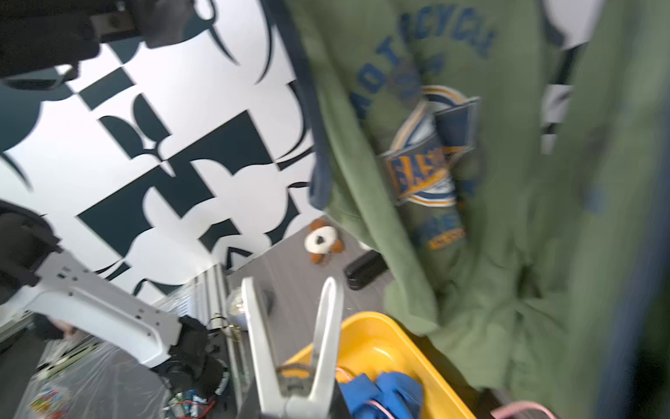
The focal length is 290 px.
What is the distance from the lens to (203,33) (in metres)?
0.533

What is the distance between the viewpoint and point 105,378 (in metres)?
0.600

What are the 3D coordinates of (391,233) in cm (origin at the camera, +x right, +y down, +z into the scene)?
(5.9, 2.6, 32.5)

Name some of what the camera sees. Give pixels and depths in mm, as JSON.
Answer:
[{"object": "grey clothespin", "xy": [296, 404], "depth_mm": 73}]

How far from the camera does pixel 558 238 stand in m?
0.383

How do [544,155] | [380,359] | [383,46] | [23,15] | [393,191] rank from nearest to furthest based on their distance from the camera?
[23,15] → [383,46] → [393,191] → [544,155] → [380,359]

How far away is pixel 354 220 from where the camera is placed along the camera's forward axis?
0.353m

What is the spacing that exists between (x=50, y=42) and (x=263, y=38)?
0.503m

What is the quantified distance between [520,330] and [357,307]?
249 millimetres

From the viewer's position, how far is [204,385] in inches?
17.94

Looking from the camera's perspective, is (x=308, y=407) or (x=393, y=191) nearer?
(x=308, y=407)

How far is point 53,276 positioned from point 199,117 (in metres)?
0.381

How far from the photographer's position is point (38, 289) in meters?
0.296

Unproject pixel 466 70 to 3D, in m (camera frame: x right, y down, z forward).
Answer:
(0.144, -0.144, 0.351)

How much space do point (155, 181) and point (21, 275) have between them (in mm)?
349

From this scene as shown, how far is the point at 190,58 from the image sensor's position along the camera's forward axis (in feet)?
1.774

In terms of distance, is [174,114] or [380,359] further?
[174,114]

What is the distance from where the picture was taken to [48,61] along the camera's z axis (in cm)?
13.8
